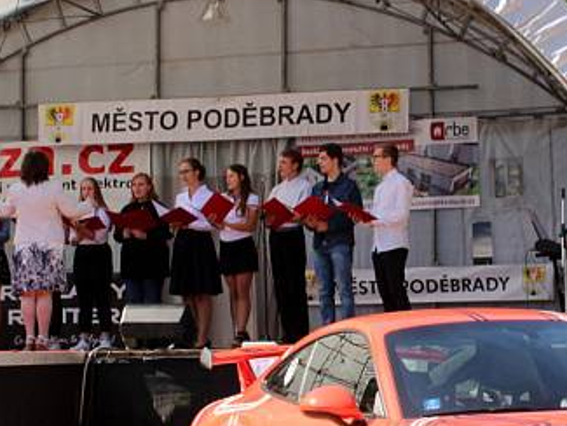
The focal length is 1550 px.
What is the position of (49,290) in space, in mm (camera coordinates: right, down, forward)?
(-2276, 763, 15379)

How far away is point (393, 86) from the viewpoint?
2153 cm

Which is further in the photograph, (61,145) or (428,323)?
(61,145)

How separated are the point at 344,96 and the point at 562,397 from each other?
1550 cm

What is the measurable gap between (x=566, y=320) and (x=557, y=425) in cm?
122

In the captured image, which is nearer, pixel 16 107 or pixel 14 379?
pixel 14 379

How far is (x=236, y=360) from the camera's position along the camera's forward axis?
9435 mm

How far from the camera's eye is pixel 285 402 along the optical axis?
7.31m

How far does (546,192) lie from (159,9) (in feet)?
20.8

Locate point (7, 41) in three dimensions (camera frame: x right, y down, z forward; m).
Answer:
(-4.06, -2.54, 23.49)

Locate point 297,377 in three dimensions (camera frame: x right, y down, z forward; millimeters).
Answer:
(66, 783, 7367)

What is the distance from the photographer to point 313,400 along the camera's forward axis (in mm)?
6339

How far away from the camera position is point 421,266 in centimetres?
2109

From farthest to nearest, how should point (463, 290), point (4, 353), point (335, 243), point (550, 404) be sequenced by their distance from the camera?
point (463, 290) > point (335, 243) > point (4, 353) > point (550, 404)

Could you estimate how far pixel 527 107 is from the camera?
20866 mm

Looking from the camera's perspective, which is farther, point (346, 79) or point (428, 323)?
point (346, 79)

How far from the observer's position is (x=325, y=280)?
50.7ft

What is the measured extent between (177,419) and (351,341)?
5.96 m

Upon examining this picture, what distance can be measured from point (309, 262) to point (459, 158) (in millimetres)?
2504

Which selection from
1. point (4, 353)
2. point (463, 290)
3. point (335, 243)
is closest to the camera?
point (4, 353)

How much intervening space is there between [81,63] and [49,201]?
8.21 m

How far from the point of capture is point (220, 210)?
1603cm

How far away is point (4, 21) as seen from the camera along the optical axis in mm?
23397
